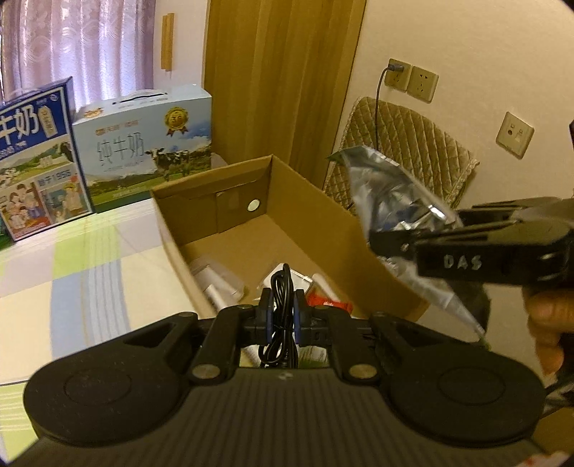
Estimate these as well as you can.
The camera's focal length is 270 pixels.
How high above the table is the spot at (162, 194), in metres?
0.117 m
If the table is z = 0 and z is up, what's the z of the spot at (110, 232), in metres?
0.000 m
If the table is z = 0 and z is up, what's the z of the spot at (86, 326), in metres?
0.000 m
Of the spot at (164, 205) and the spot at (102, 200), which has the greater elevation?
the spot at (164, 205)
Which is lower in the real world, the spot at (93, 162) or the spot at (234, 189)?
the spot at (234, 189)
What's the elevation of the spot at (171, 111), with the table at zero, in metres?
0.181 m
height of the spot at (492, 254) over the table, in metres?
0.283 m
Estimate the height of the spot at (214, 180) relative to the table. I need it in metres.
0.113 m
